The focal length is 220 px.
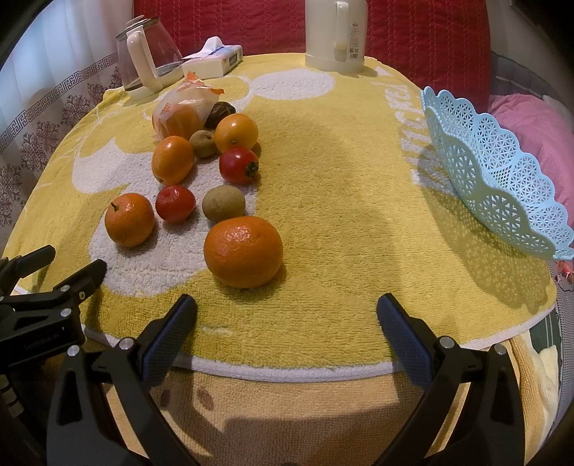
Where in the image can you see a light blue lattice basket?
(502, 179)

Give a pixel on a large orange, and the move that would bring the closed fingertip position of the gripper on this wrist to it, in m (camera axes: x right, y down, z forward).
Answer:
(243,251), offset (-0.019, -0.029, -0.033)

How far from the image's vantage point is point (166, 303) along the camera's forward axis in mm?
109

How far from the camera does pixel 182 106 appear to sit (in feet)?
0.554

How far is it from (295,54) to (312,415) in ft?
1.989

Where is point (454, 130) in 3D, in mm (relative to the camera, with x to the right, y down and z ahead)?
(193, -119, 174)

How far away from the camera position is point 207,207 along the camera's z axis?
0.131 metres

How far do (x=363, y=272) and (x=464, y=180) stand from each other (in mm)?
95

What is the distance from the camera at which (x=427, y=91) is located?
14.4 cm

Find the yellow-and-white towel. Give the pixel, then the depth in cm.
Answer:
(341,172), 16.5 cm

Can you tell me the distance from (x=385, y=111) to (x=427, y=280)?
22.6 cm

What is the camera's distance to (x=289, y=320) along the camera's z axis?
104 mm

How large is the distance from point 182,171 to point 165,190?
0.034 meters

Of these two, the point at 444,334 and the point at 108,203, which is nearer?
the point at 444,334

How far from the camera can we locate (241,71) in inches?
13.68

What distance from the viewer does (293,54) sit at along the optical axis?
39.6 centimetres

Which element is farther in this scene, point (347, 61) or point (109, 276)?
point (347, 61)

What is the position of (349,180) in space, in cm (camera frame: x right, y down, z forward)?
(4.9, -4.1, 16.0)

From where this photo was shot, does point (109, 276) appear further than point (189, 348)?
Yes

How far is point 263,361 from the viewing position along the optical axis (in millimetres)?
92
